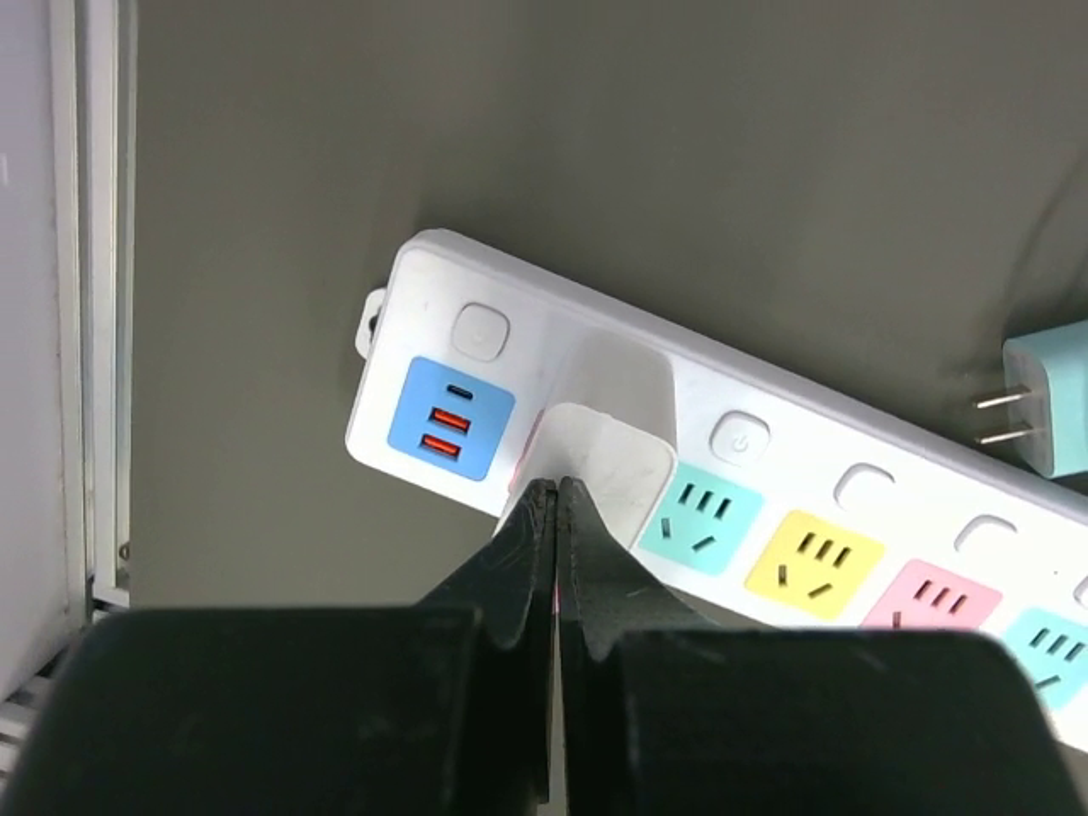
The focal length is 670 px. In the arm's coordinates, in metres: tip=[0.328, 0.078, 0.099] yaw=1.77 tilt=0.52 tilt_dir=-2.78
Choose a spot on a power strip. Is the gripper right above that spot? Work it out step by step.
Power strip: at (813, 510)
Where the gripper would land: (583, 377)
Error right in the image ≈ 0.073 m
Error up in the image ≈ -0.032 m
Image right, in the arm's axes = (cos(yaw), sin(yaw)) = (cos(1.77), sin(1.77)) = (-0.198, 0.980)
Image up, in the arm's axes = (-sin(yaw), cos(yaw)) = (-0.980, -0.198)
Move = error right × image right + error up × image up = 0.073 × (-0.198, 0.980) + (-0.032) × (-0.980, -0.198) = (0.017, 0.078) m
New position = tip + move = (0.328, 0.078) + (0.017, 0.078) = (0.345, 0.156) m
Distance to move = √(0.017² + 0.078²) = 0.080 m
Lined up (within 0.02 m)? 0.080 ≥ 0.02, so no
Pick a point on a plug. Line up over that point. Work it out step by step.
Plug: at (1044, 398)
Where the gripper would land: (583, 377)
Error right in the image ≈ 0.136 m
Error up in the image ≈ 0.004 m
Image right, in the arm's axes = (cos(yaw), sin(yaw)) = (cos(1.77), sin(1.77)) = (-0.198, 0.980)
Image up, in the arm's axes = (-sin(yaw), cos(yaw)) = (-0.980, -0.198)
Move = error right × image right + error up × image up = 0.136 × (-0.198, 0.980) + 0.004 × (-0.980, -0.198) = (-0.031, 0.132) m
New position = tip + move = (0.328, 0.078) + (-0.031, 0.132) = (0.297, 0.210) m
Distance to move = √((-0.031)² + 0.132²) = 0.136 m
Lined up before the move (within 0.02 m)? 0.136 ≥ 0.02, so no
